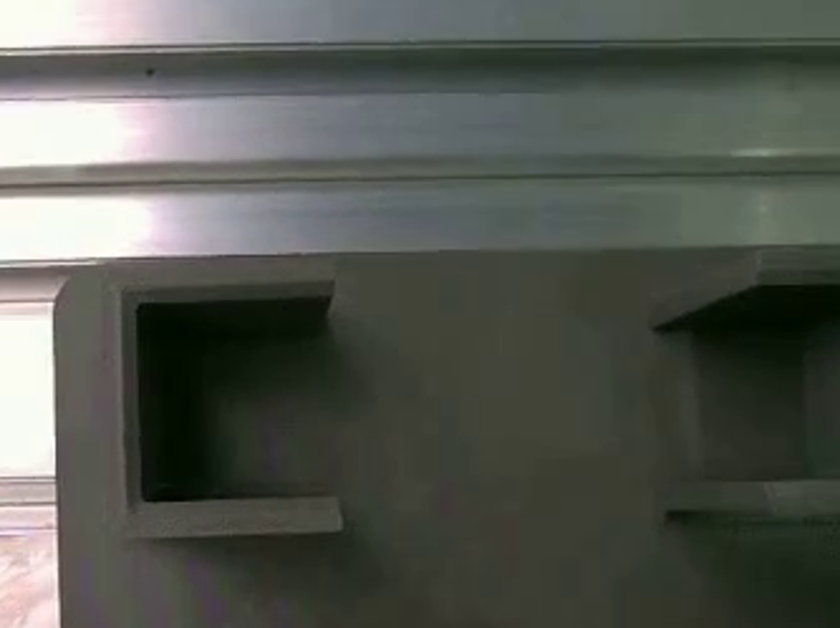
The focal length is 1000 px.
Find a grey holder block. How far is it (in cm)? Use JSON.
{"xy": [828, 372], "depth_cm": 17.1}
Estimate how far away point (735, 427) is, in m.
0.18
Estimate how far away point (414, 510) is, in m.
0.18
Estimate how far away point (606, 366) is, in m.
0.18
